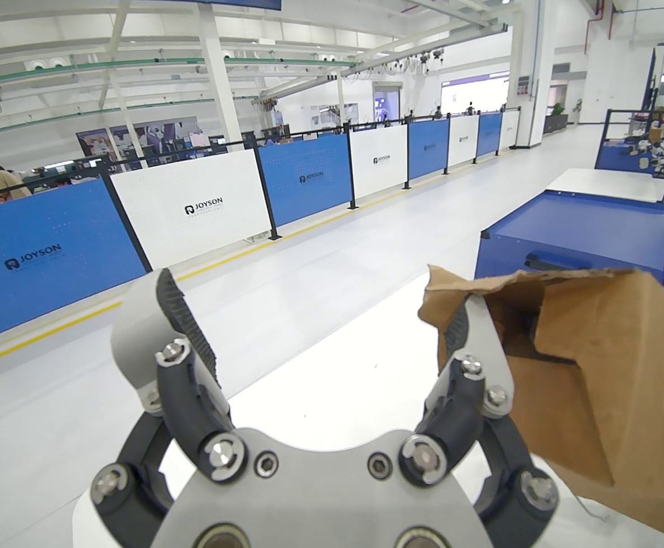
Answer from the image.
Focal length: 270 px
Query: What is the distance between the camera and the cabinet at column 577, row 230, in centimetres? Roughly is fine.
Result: Its depth is about 75cm.
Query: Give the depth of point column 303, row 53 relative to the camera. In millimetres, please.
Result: Approximately 5381mm.
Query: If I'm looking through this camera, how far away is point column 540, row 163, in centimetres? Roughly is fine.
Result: Looks like 493cm.
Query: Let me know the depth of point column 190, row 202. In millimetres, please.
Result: 2649mm.
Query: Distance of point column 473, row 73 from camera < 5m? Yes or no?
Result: No.
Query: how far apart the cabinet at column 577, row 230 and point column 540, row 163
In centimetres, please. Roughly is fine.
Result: 559cm or so.
